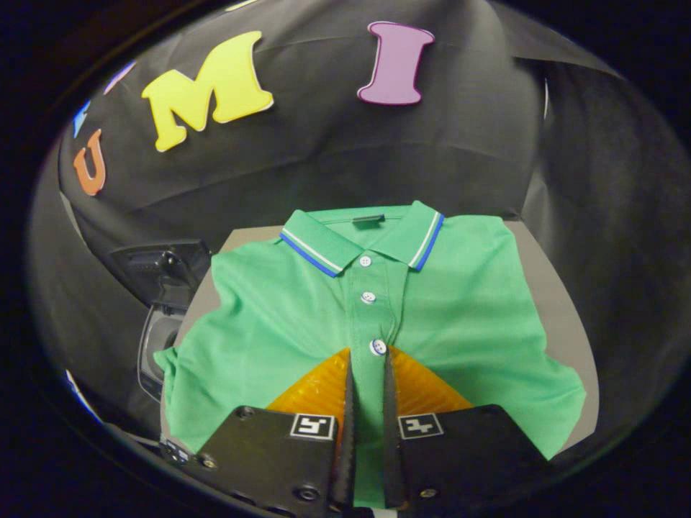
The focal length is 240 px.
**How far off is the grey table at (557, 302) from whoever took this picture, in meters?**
0.164 meters

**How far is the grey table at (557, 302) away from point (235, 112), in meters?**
0.669 meters

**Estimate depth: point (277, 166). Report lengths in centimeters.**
54.3 centimeters

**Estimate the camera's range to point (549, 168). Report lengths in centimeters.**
35.7 centimeters

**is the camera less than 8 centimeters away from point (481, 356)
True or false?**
false

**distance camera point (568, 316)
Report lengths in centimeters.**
14.9 centimeters

